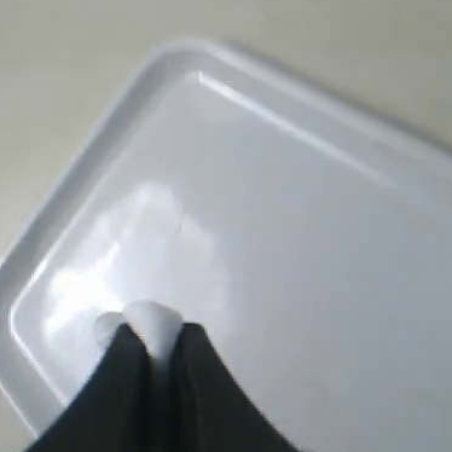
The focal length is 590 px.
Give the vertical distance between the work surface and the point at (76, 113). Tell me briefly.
Relative to the work surface, the height of the point at (76, 113) is 0.0cm.
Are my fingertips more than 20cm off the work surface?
no
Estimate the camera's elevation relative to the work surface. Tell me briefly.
The camera is 22.3cm above the work surface.
